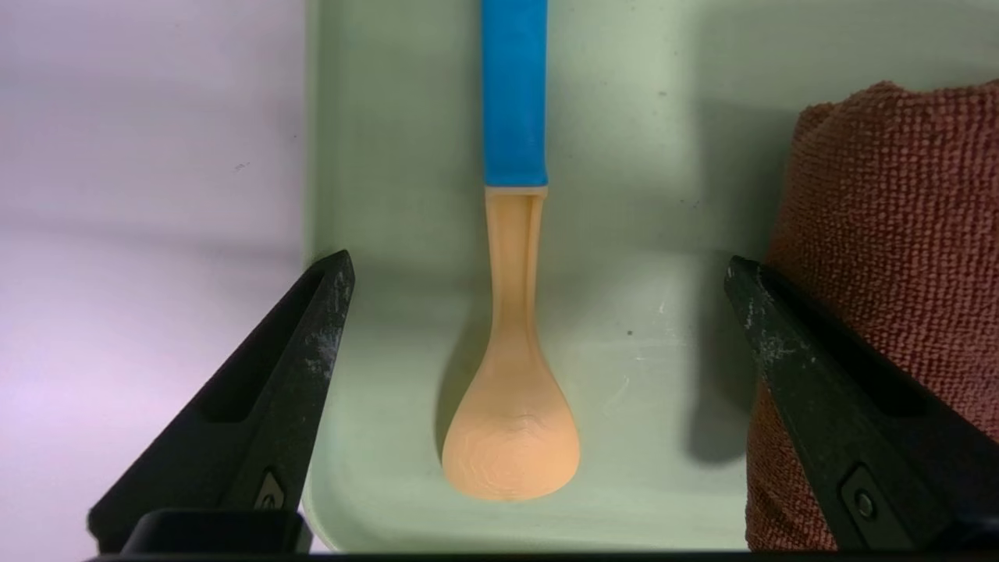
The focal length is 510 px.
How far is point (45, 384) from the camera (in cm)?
14.4
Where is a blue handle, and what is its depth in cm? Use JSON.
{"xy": [521, 119], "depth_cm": 11.6}
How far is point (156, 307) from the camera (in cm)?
13.9
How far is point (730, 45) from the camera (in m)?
0.123
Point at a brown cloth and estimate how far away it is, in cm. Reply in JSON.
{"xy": [886, 231], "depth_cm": 9.0}
